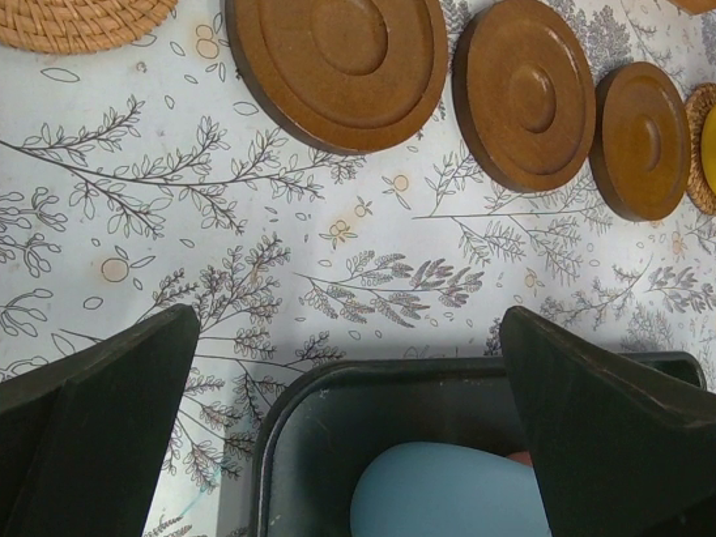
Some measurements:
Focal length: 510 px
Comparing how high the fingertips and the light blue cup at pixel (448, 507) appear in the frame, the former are higher.
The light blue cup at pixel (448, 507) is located 8.9 cm from the end effector's fingertips.
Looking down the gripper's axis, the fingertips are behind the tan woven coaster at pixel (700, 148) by 23.2 cm.
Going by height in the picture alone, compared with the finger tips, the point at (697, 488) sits lower.
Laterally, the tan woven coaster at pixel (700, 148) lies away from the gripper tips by 27.1 cm right.
